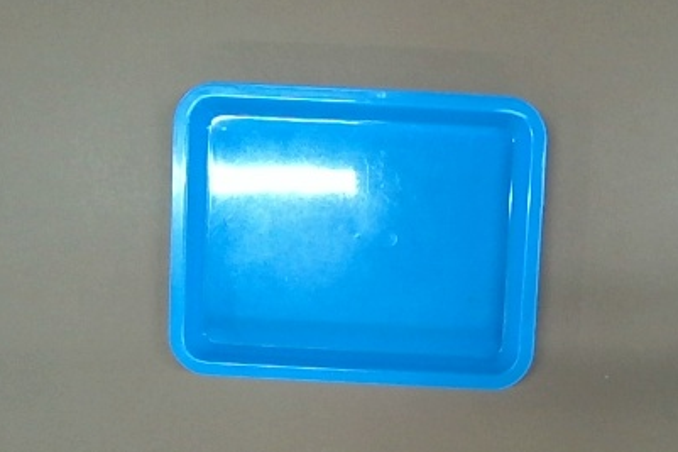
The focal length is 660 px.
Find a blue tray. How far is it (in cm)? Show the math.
Position in the image: (357, 226)
Edge pixels: (173, 227), (539, 243)
Span in the image = √((539 − 173)² + (243 − 227)²) = 366 px
Real span ≈ 33.2 cm
Depth = focal length × real span ÷ span in the image = 660 × 33.2 ÷ 366 = 59.9 cm
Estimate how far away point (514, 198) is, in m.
0.612
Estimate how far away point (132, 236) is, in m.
0.615
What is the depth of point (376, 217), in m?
0.616
